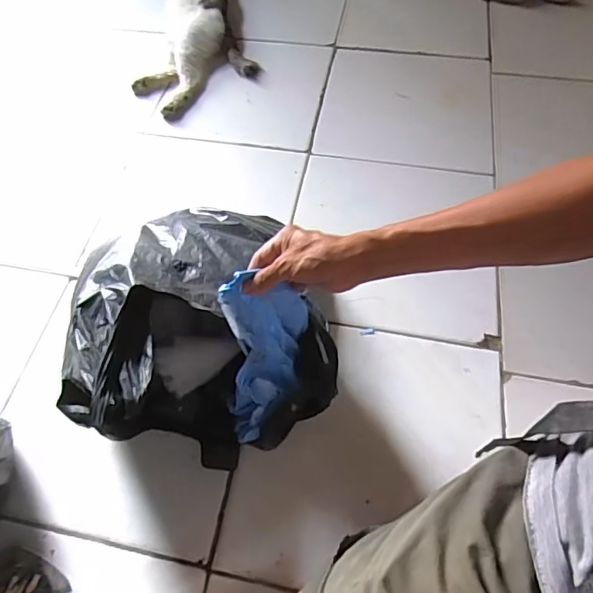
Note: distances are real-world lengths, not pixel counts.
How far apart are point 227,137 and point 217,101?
0.085 meters

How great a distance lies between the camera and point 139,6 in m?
0.997

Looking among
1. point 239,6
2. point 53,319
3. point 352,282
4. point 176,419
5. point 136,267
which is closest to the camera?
point 352,282

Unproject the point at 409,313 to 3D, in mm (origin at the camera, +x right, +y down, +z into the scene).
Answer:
(158, 21, 706)

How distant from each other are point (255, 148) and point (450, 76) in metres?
0.419

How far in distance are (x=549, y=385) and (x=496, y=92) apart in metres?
0.564

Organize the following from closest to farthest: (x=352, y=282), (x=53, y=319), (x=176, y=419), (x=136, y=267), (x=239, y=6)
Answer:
(x=352, y=282)
(x=136, y=267)
(x=176, y=419)
(x=53, y=319)
(x=239, y=6)

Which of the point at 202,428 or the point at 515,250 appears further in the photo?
the point at 202,428

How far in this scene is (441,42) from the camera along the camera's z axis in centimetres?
96.1

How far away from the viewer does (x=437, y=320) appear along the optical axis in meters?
0.701

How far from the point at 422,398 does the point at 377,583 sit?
280 millimetres

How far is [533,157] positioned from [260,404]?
0.626 metres

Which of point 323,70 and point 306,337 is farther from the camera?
point 323,70

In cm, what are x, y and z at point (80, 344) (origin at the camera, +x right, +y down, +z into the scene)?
(-21.9, 4.8, 50.3)

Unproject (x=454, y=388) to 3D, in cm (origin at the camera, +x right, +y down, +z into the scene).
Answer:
(20.3, 11.6, 65.9)

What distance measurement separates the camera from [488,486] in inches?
16.03

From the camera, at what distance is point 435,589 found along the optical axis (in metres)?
0.384

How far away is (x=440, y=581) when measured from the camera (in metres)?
0.385

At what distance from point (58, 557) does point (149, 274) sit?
1.100 feet

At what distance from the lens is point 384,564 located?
415 mm

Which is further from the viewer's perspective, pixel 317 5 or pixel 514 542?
pixel 317 5

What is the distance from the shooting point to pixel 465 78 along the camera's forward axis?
0.931 meters

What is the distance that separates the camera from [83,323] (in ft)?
1.687
